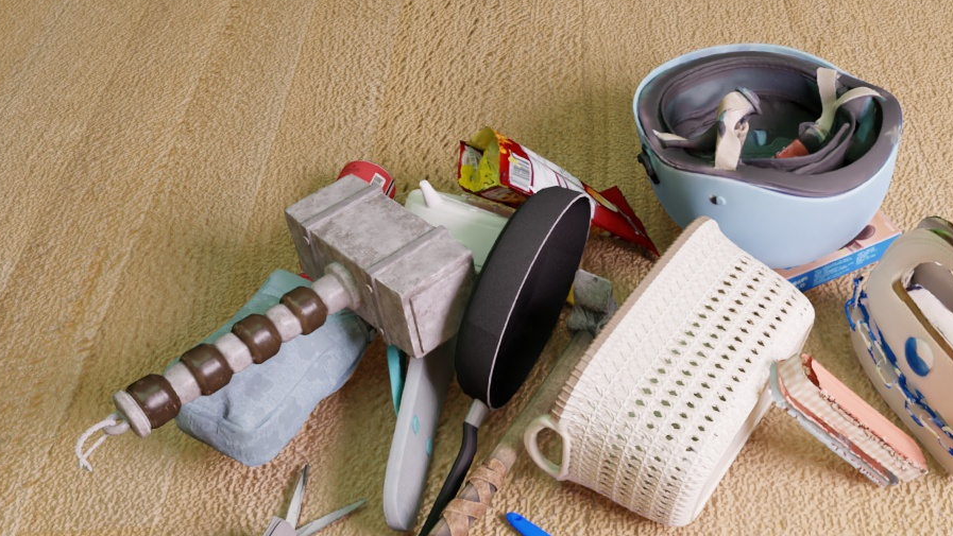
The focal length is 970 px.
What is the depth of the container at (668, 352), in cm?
80.5
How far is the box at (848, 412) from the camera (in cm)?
76.1
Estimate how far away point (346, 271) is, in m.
0.737
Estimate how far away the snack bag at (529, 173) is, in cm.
97.2
